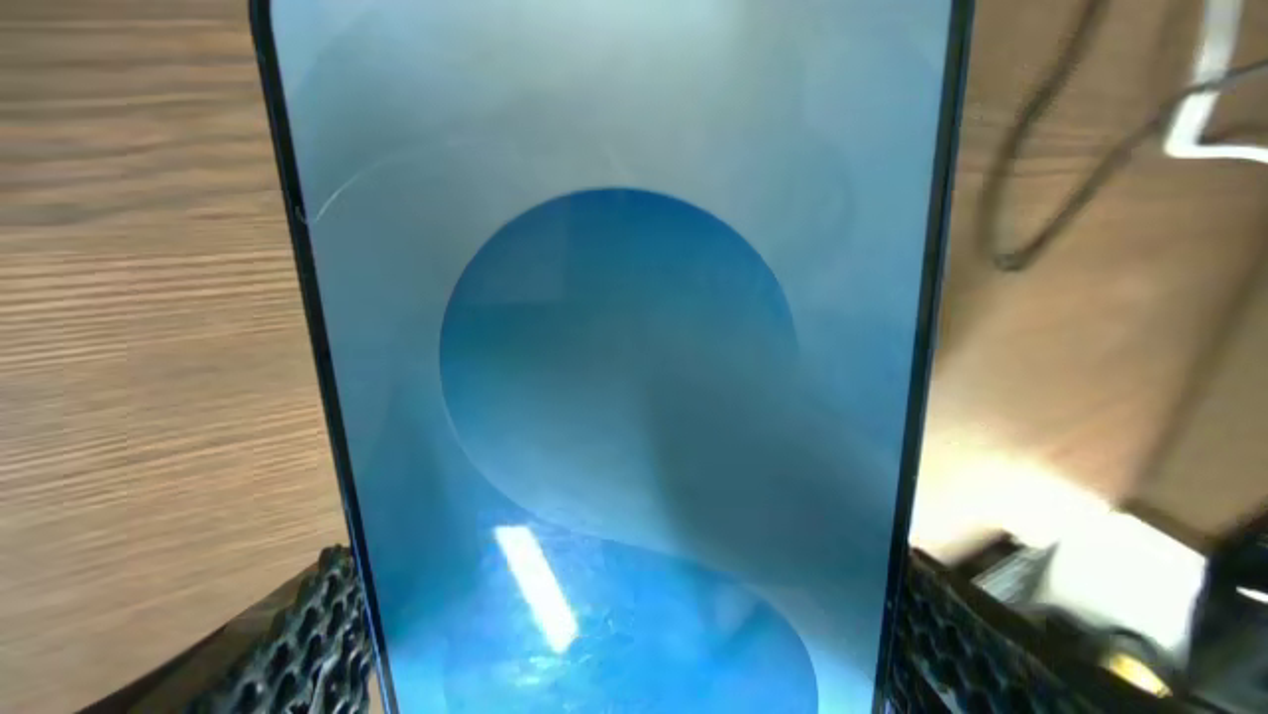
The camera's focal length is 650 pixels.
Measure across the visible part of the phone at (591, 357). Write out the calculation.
Real size ≈ 7.5 cm
Endpoints: (316, 357), (930, 357)
Size in the image = 930 − 316 = 614 px
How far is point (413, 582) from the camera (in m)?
0.087
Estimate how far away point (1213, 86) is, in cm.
40.3
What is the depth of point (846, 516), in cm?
8.4
